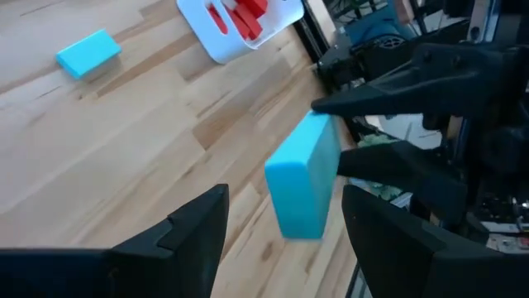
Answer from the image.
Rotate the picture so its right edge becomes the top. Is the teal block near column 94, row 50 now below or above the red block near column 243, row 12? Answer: below
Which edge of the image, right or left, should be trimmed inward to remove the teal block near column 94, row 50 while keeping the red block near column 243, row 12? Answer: left
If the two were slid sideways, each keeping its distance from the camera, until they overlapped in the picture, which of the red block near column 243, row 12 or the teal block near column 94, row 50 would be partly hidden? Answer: the red block
